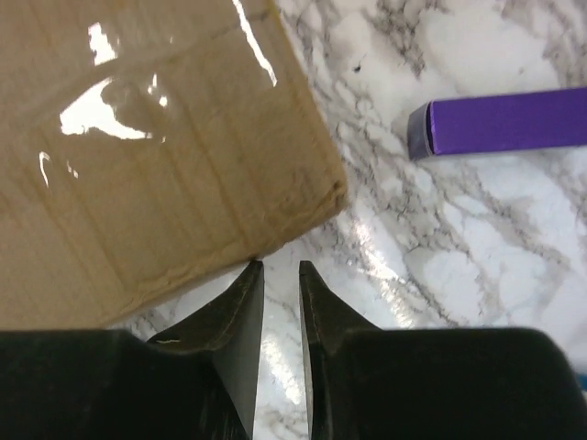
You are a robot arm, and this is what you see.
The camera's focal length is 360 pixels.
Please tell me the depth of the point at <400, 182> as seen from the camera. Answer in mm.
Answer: Around 298mm
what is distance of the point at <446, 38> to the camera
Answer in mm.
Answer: Around 288mm
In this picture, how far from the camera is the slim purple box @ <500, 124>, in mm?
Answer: Around 244mm
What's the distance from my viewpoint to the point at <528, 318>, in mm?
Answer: Around 302mm
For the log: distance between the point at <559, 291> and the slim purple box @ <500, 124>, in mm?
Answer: Around 160mm
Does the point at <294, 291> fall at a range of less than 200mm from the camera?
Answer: No
